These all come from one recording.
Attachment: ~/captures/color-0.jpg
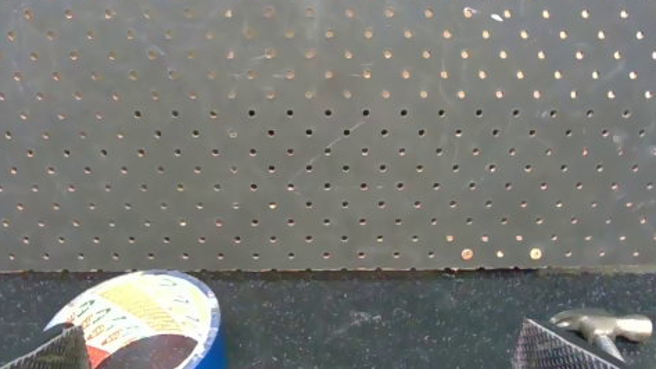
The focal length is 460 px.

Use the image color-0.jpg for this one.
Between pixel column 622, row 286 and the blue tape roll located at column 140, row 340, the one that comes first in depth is the blue tape roll located at column 140, row 340.
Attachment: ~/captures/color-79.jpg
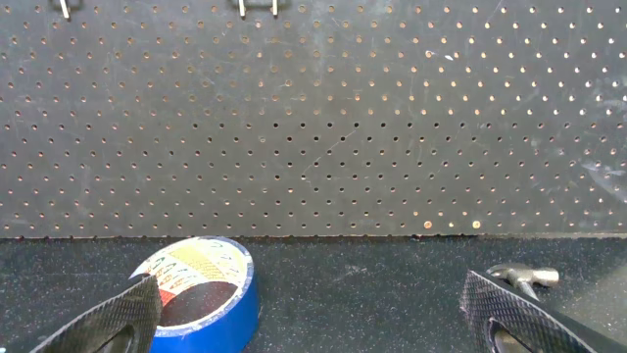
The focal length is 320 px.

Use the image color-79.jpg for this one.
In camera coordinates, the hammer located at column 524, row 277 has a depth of eleven inches.
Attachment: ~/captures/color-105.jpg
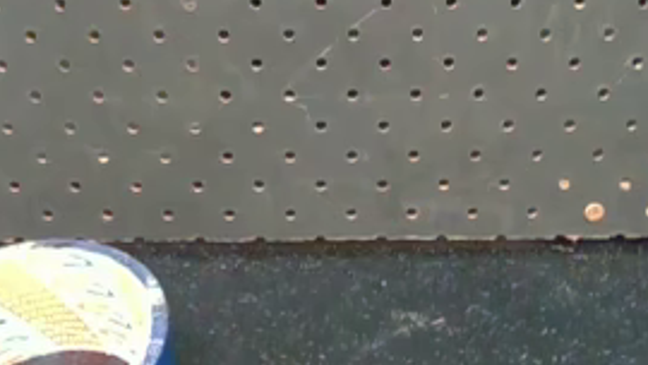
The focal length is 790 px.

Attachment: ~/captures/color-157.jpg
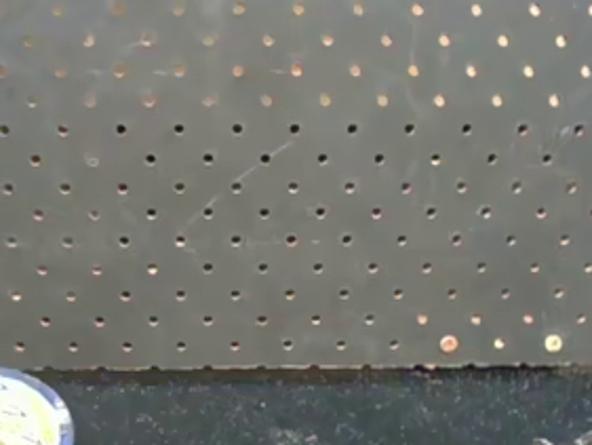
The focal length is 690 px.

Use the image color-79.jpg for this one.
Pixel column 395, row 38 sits eleven inches from the camera.
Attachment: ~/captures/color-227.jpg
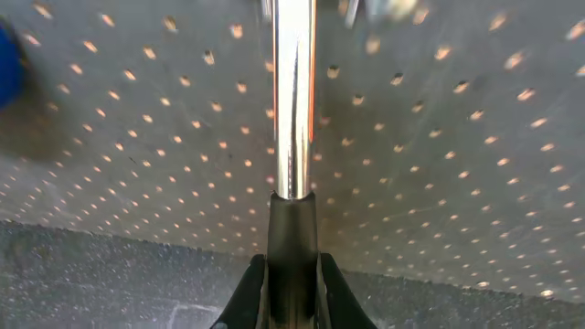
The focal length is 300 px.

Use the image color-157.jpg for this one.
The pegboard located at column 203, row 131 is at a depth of twelve inches.
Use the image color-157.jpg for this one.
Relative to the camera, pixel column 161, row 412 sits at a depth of twelve inches.
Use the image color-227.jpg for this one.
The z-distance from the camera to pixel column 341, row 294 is three inches.
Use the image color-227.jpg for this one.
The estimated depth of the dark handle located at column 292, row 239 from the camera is three inches.
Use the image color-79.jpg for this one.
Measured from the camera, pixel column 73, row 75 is twelve inches away.
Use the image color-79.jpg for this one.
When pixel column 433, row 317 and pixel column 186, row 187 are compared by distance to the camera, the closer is pixel column 433, row 317.
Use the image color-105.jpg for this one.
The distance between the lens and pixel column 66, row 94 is twelve inches.
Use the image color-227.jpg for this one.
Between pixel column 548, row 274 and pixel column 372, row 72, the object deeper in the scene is pixel column 548, row 274.
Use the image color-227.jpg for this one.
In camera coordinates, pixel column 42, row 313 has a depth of ten inches.
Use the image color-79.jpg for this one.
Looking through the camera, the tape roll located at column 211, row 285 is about eleven inches away.
